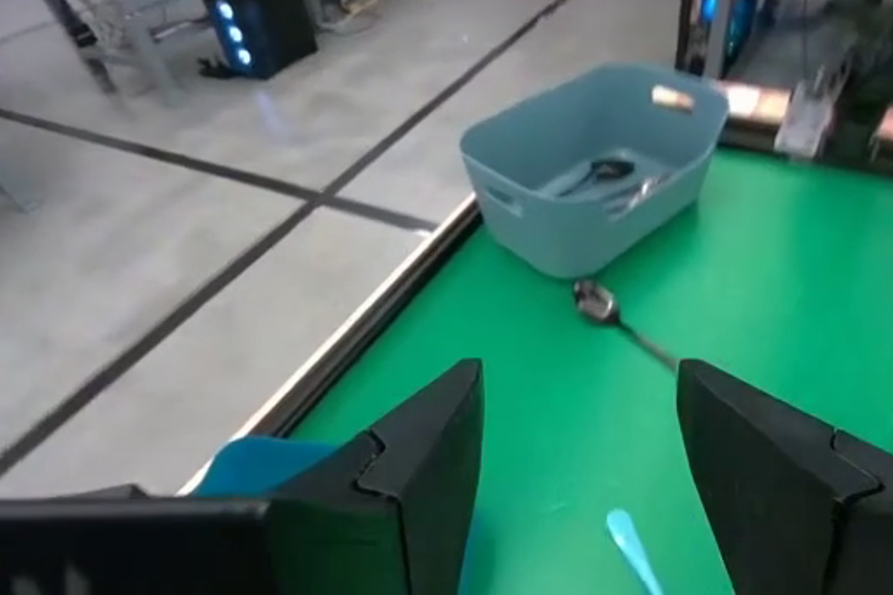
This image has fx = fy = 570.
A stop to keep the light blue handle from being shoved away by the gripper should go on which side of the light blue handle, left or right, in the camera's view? Right
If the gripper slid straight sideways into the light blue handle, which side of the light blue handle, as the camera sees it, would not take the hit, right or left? Right
